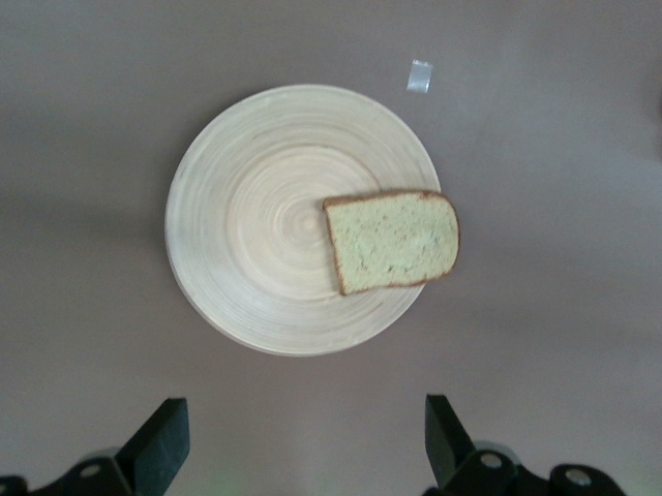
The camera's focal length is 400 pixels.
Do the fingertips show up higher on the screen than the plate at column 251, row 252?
No.

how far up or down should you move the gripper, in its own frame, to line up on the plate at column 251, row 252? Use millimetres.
It's 36 millimetres up in the gripper's frame.

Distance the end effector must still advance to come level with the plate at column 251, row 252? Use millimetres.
302 millimetres along the approach axis.

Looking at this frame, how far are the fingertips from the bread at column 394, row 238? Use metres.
Approximately 0.305 metres.

